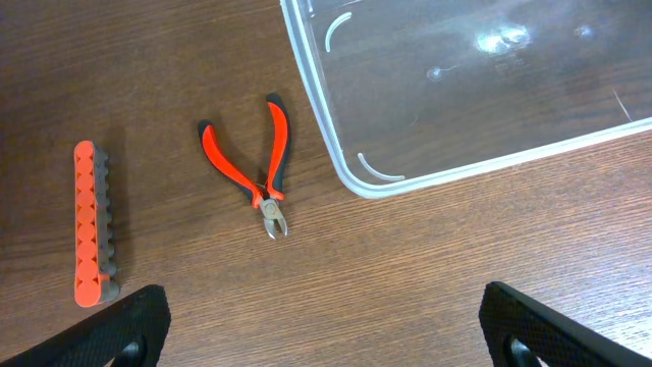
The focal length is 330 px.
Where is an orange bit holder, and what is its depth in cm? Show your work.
Pixel: (96, 286)
Opposite edges: (96, 147), (96, 304)
Size in the image = 304 - 147 = 157 px
Actual size ≈ 11.6 cm
Depth = focal length * actual size / size in the image = 330 * 11.6 / 157 = 24.4 cm
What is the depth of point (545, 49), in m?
0.257
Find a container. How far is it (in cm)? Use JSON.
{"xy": [463, 88], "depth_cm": 25.7}
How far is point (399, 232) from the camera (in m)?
0.241
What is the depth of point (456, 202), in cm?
24.1
